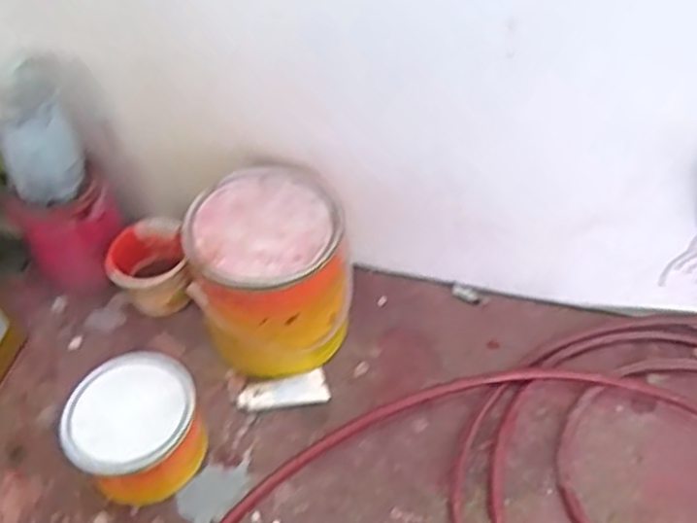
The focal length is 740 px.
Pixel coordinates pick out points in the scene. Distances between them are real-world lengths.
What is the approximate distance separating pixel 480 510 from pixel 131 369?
0.362 m

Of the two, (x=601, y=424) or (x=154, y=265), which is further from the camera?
(x=154, y=265)

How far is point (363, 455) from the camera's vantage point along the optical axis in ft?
2.412

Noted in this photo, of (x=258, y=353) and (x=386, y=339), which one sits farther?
(x=386, y=339)

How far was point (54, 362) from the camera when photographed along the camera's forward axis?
82.2 cm

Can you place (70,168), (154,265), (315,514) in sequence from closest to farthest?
(315,514)
(70,168)
(154,265)

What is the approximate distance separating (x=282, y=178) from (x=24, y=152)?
25.3 cm

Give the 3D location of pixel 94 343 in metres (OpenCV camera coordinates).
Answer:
(-0.291, 0.094, 0.844)

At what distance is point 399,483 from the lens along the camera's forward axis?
717 millimetres

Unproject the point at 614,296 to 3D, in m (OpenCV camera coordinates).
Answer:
(0.293, 0.039, 0.811)

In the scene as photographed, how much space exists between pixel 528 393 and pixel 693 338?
0.202 m

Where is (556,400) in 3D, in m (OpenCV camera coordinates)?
(0.217, 0.144, 0.766)

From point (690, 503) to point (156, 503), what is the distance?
51.1 cm

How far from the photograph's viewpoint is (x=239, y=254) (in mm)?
695

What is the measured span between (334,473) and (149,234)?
0.346 meters

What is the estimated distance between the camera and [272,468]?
0.736m

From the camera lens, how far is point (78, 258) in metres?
0.838

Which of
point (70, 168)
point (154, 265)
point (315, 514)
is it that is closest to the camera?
point (315, 514)

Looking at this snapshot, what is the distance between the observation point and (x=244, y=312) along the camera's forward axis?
28.00 inches

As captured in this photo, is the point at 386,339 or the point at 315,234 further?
the point at 386,339

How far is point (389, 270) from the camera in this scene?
88.6 centimetres

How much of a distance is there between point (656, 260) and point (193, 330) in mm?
513

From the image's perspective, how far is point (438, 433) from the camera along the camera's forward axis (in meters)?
0.748
